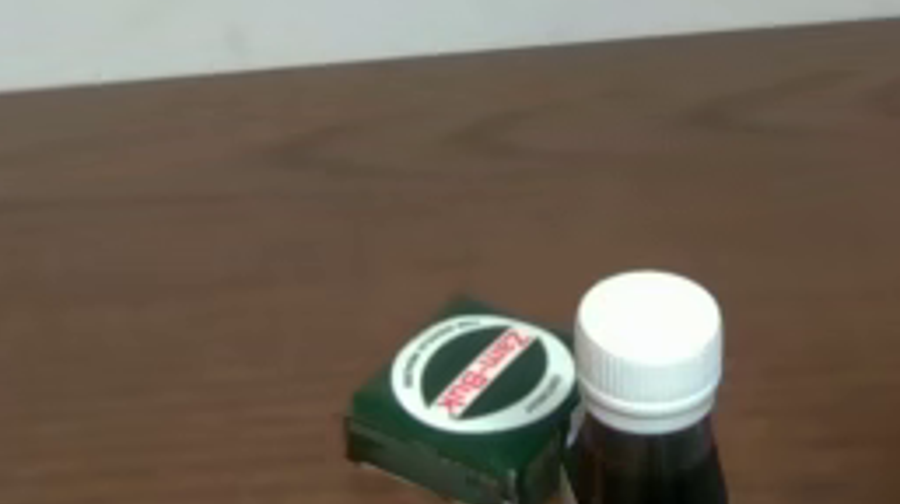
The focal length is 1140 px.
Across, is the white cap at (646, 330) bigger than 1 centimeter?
yes
